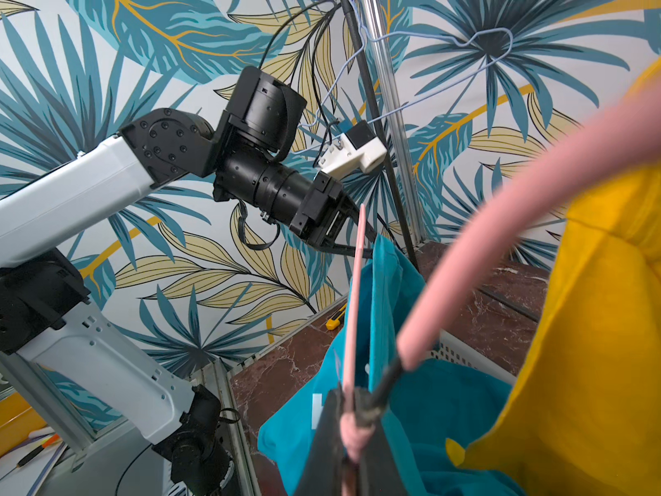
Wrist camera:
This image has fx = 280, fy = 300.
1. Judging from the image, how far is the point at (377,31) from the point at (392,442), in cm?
90.3 cm
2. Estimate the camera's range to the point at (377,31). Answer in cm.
75.8 cm
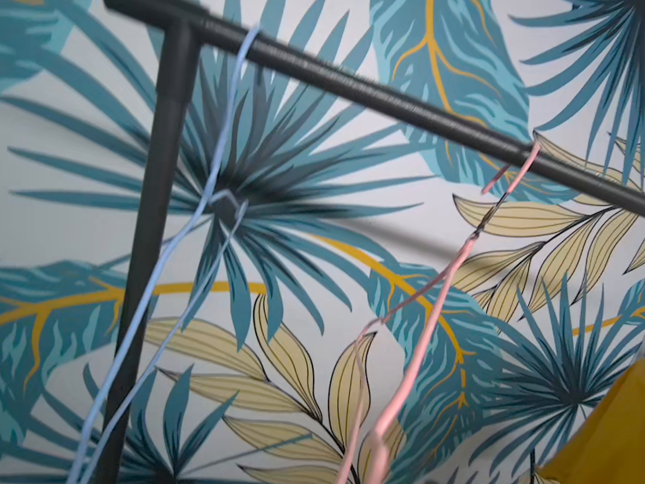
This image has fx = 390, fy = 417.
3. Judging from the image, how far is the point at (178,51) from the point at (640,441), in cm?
47.8 cm
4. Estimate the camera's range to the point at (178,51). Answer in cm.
21.0 cm
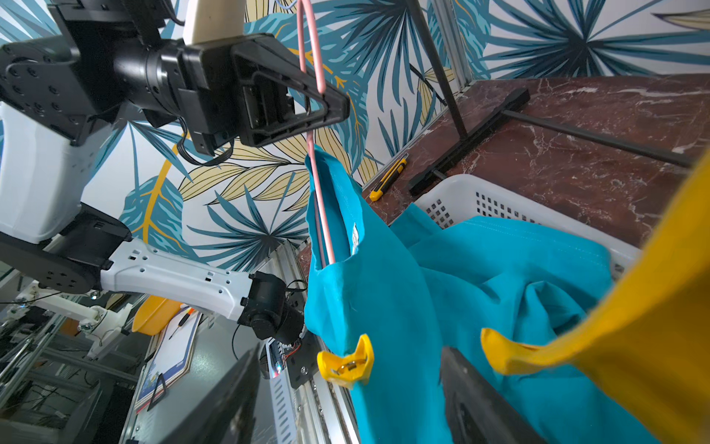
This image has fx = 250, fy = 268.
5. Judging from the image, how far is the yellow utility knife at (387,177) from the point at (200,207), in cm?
49.3 cm
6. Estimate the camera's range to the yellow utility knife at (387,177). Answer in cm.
65.0 cm
